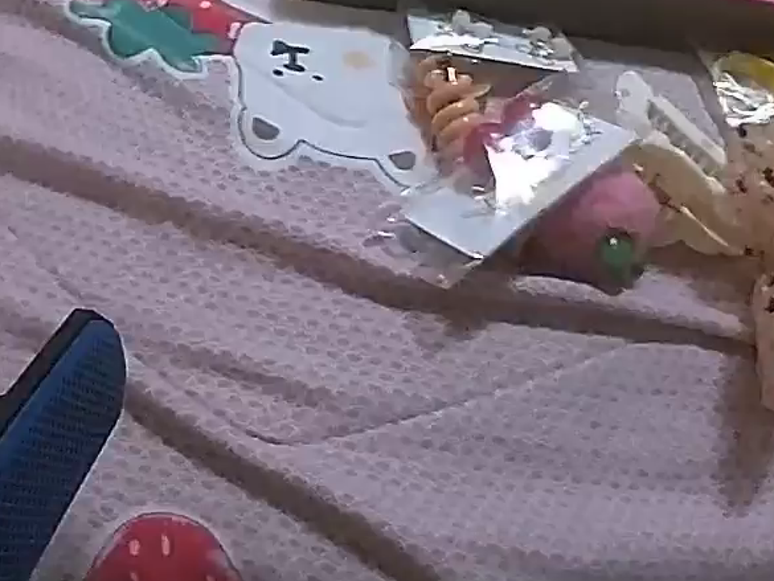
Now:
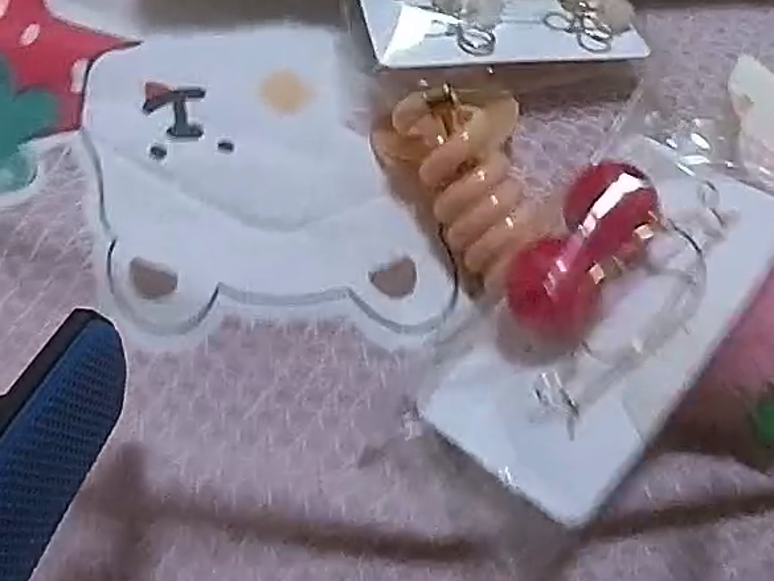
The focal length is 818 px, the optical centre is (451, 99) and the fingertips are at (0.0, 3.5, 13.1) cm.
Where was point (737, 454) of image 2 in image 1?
[592, 282]
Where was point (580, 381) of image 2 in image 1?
[495, 200]
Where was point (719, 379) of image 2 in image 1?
[576, 220]
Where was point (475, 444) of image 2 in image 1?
[431, 226]
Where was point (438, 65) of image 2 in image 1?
[447, 51]
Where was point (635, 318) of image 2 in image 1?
[531, 174]
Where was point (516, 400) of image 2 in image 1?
[458, 207]
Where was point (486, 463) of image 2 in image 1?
[435, 234]
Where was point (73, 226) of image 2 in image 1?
[221, 96]
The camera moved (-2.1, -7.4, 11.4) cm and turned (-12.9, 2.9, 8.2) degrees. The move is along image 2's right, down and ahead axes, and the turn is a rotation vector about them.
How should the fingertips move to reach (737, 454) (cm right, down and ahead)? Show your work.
Match in image 1: (592, 282)
Lens distortion: too large to triangulate
Depth ~ 14.1 cm
Right of the camera ~ 5.5 cm
Down from the camera ~ 6.9 cm
From the fingertips = (right, down, depth) - fingertips = (5.5, 6.9, 14.1) - (0.0, 3.5, 13.1) = (5.5, 3.4, 1.0) cm
Would the fingertips close on that exact spot? no
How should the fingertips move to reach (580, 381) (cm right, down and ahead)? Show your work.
Match in image 1: (495, 200)
Lens distortion: large, but it has little effect on this depth
Without the rotation = (495, 200) rotated by (12.9, -2.9, -8.2) degrees = (454, 11)
Shift in y = 11 - 381 = -370 px
Pixels from centre = 11 - 99 = -88 px
Depth = (focal length * move down - pixels from centre * move ahead) / shift = (818 * (-7.4) - (-88) * 11.4) / (-370) = (-6053.2 - (-1003.2)) / (-370) = -5050 / (-370) = 13.6 cm
Right of the camera ~ 2.2 cm
Down from the camera ~ 5.0 cm
From the fingertips = (right, down, depth) - fingertips = (2.2, 5.0, 13.6) - (0.0, 3.5, 13.1) = (2.2, 1.5, 0.5) cm
Would the fingertips close on that exact spot? maybe
